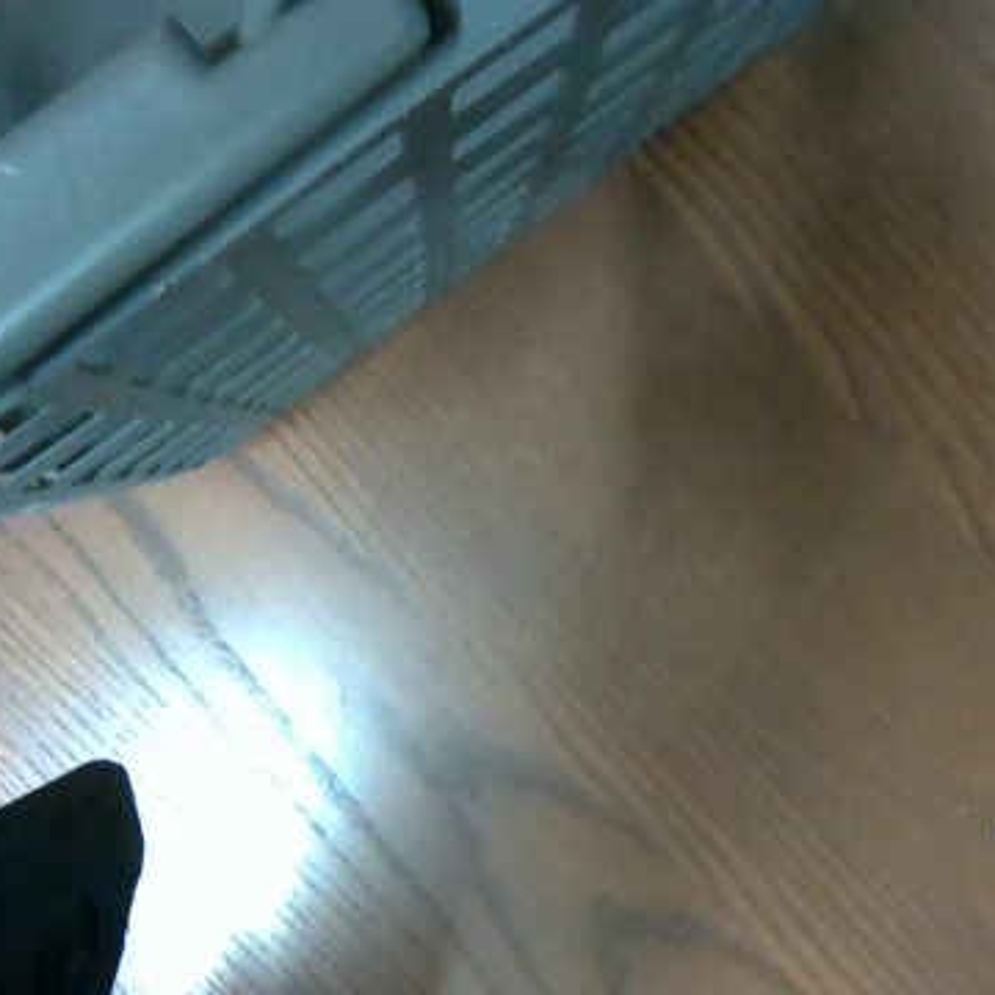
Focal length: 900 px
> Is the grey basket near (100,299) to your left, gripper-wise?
yep
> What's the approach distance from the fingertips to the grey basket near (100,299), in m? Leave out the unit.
0.011
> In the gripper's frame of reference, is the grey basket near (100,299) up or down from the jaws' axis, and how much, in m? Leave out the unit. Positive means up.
0.053
